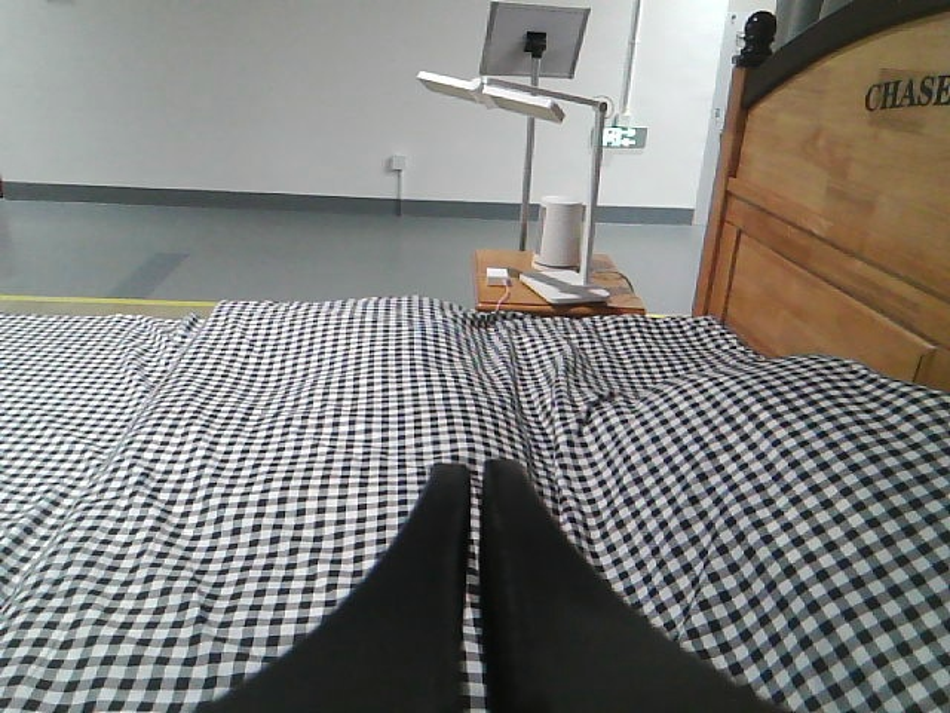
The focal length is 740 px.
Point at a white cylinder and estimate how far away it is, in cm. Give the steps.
Position in the image: (560, 229)
Edge pixels: (556, 268), (563, 198)
Span in pixels = sqrt((563 - 556)^2 + (268 - 198)^2) = 70 px
Actual span ≈ 18.2 cm
Distance = focal length * actual span / span in pixels = 740 * 18.2 / 70 = 192.4 cm
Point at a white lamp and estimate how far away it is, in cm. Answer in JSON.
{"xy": [512, 97], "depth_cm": 143.9}
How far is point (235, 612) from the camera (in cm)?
67.6
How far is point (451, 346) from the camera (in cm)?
123.1
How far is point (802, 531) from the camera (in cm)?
65.1
